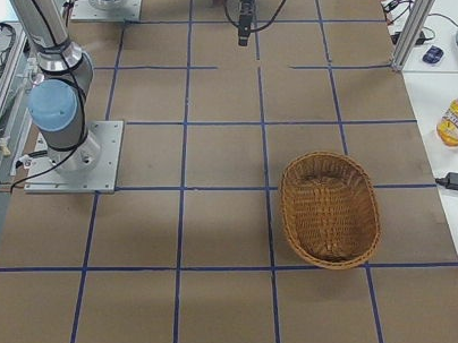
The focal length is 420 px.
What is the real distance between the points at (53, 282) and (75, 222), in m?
0.17
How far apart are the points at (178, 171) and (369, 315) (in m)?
0.64
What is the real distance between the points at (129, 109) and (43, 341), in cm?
72.9
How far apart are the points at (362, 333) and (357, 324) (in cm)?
2.2
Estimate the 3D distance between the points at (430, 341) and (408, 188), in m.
0.42
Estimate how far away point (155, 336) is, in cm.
97.9
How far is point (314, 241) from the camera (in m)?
1.08
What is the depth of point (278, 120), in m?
1.30
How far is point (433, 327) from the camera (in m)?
0.98
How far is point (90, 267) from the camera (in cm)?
106.6
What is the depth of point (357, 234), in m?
1.08
